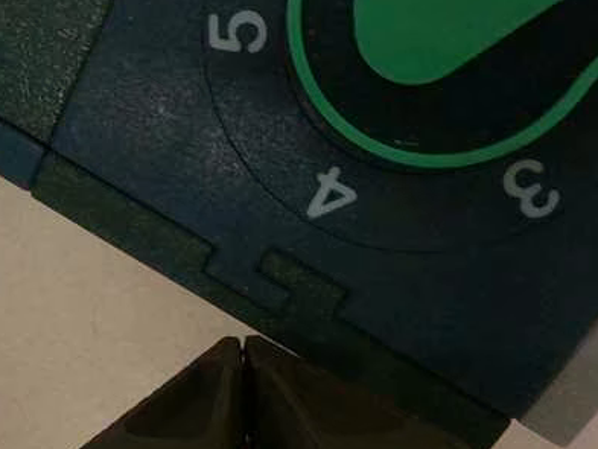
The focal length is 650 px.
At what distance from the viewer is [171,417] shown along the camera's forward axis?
3.65 inches

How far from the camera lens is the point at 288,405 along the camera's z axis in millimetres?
100

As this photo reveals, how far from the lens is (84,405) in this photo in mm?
225

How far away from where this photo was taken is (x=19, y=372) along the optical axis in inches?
8.85

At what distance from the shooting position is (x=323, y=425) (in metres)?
0.091

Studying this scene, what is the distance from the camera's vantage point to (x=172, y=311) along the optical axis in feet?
0.707

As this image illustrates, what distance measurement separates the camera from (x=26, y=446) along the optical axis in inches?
9.06

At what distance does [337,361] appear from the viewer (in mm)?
120
